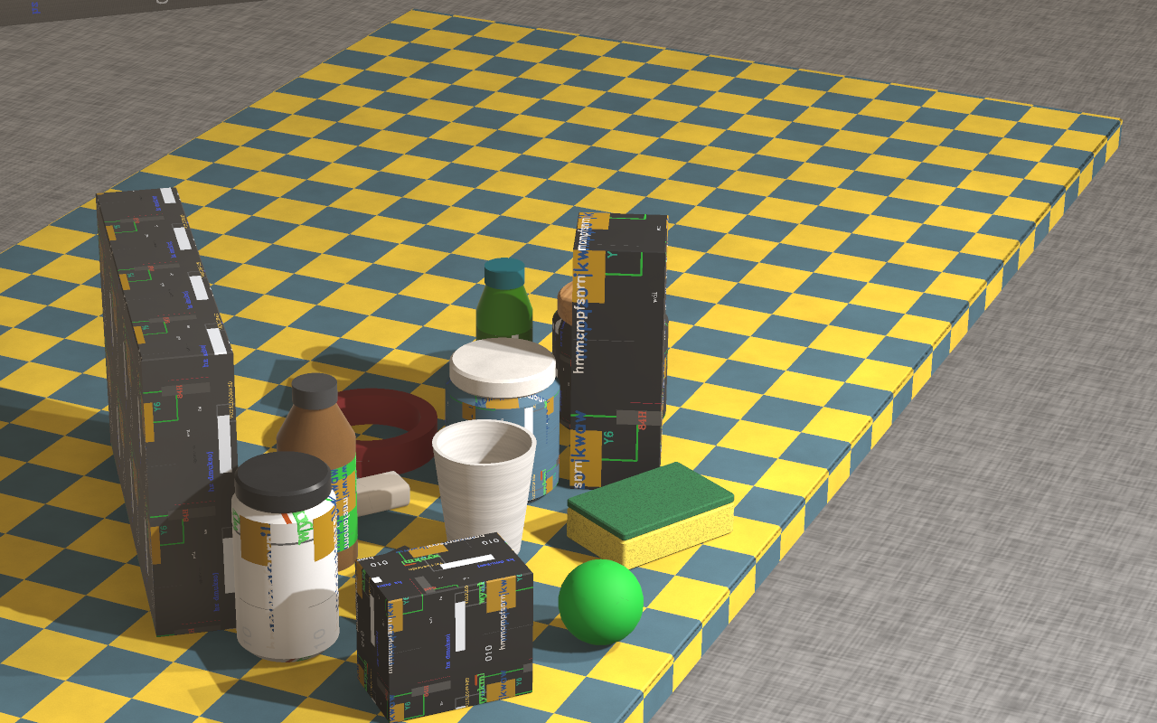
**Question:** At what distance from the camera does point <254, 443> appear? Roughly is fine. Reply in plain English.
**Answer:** Somewhere near 2.1 m.

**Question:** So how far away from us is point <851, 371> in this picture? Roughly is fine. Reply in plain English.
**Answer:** About 2.2 m.

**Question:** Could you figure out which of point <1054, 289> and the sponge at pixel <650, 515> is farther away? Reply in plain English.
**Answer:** The more distant is point <1054, 289>.

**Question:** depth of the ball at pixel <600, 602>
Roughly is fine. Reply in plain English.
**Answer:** It's 1.8 m away.

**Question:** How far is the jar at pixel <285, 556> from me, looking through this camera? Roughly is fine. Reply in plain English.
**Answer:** Approximately 1.8 m.

